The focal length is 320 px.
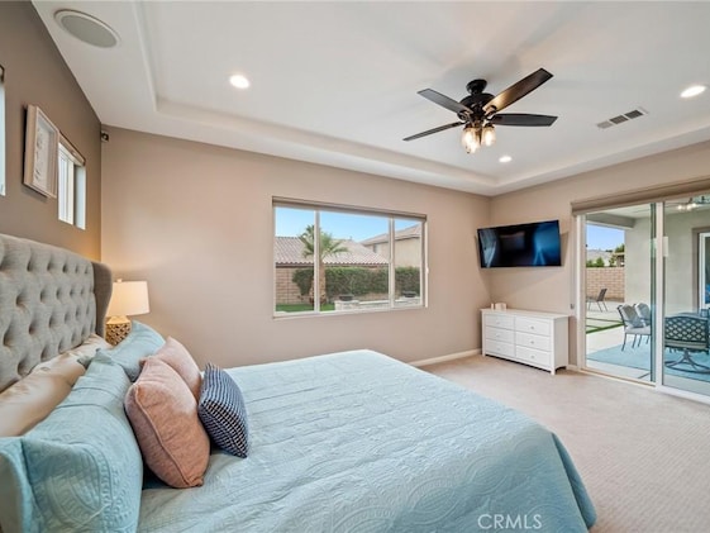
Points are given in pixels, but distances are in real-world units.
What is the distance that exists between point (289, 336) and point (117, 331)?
1.56 metres

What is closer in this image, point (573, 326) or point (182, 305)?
point (182, 305)

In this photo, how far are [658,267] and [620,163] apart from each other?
4.22 feet

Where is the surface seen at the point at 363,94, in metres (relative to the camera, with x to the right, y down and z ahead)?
(0.08, -1.38, 2.59)

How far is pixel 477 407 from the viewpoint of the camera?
66.1 inches

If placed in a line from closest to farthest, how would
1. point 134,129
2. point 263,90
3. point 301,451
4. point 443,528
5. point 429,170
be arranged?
point 443,528
point 301,451
point 263,90
point 134,129
point 429,170

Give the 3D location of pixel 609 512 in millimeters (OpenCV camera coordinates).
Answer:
(1442, 1387, 1737)

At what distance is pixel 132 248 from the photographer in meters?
3.03

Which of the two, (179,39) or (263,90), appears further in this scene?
(263,90)

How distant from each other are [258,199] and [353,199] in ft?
3.80

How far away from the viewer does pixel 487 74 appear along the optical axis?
89.5 inches

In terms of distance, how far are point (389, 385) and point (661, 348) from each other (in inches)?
137

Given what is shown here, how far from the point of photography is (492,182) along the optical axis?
471 centimetres

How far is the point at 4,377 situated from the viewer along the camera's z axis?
1.19m

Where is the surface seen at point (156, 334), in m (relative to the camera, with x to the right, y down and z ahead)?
(-1.26, 0.44, 2.15)

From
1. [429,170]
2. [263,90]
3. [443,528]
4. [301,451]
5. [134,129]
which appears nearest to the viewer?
[443,528]

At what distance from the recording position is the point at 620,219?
3835 mm

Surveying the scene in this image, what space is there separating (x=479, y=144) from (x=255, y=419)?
2.35 m

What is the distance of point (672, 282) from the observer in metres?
3.34

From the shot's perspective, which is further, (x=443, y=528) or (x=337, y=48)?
(x=337, y=48)

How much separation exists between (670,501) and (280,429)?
2285 mm

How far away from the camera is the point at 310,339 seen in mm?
3804

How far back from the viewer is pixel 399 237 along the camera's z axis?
458 centimetres
